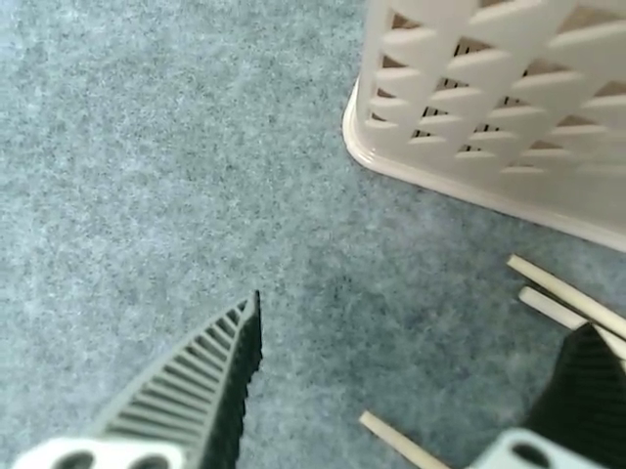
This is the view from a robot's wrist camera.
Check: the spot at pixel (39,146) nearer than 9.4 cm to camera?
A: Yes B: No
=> B
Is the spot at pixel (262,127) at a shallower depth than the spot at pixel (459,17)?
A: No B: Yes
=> A
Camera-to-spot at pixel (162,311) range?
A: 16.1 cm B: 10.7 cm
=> A
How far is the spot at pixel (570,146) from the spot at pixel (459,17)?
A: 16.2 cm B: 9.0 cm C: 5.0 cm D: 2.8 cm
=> C
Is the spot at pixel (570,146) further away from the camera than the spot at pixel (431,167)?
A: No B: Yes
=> A
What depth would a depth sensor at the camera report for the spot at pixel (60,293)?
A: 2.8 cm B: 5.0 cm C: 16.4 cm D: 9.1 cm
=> C
